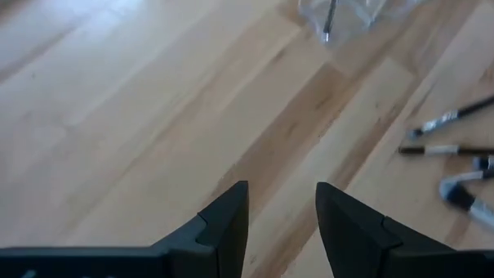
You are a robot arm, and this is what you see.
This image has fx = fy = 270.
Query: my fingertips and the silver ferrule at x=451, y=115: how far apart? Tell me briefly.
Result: Distance from the claw tips to the silver ferrule at x=451, y=115 is estimated at 23.0 centimetres.
